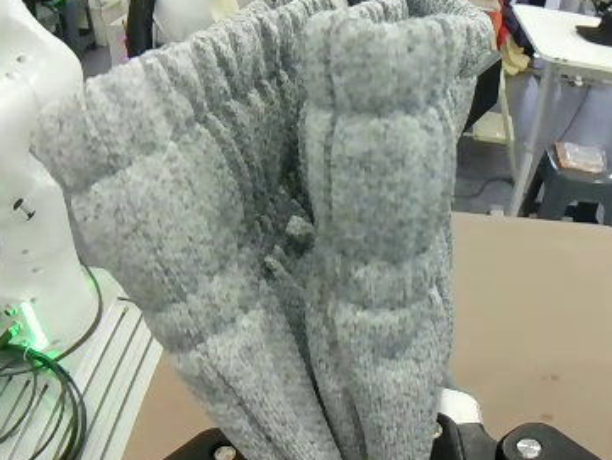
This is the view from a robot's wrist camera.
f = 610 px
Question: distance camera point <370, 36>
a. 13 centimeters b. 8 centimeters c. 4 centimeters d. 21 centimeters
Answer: b. 8 centimeters

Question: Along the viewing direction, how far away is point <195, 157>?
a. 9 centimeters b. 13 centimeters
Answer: a. 9 centimeters

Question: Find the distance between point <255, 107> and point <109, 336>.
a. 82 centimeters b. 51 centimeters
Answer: a. 82 centimeters

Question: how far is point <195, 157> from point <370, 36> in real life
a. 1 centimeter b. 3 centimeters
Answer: b. 3 centimeters

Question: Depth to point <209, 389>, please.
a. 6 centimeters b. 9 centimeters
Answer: b. 9 centimeters

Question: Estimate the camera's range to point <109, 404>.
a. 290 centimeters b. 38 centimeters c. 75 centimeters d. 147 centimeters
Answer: c. 75 centimeters

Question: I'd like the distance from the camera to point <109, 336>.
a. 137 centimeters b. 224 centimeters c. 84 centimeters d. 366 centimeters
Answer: c. 84 centimeters

